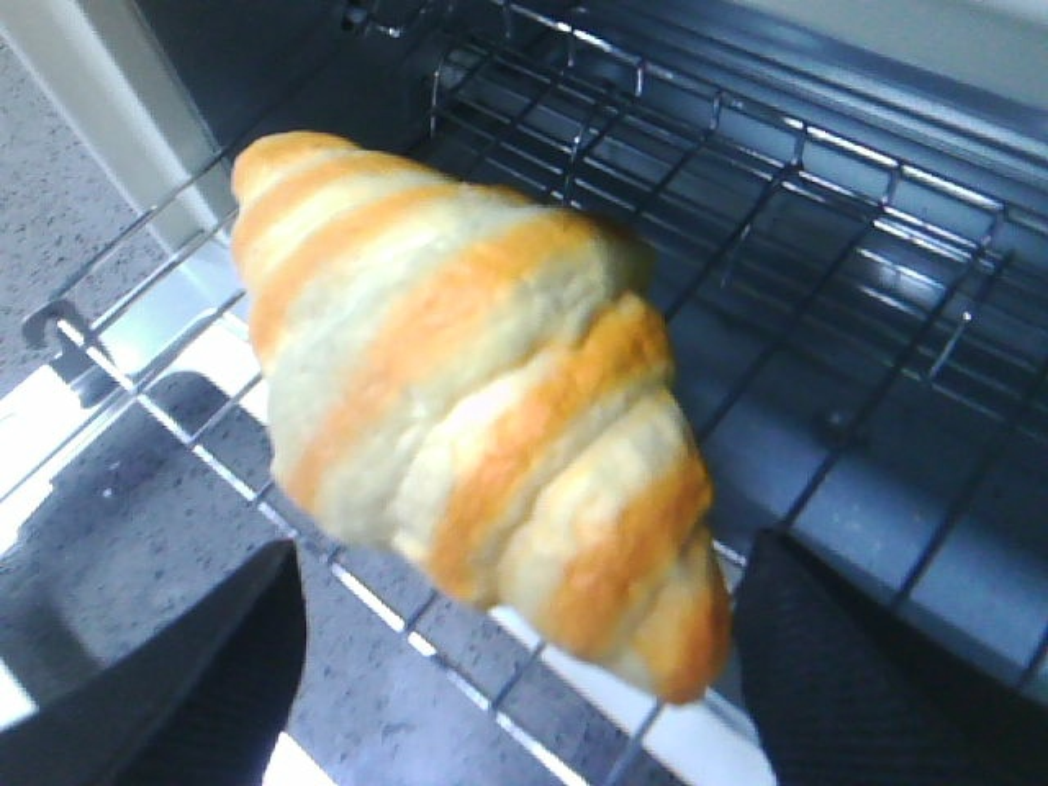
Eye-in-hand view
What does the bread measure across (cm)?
6.7 centimetres
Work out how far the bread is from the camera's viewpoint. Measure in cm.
13.5 centimetres
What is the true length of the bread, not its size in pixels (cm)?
10.5 centimetres
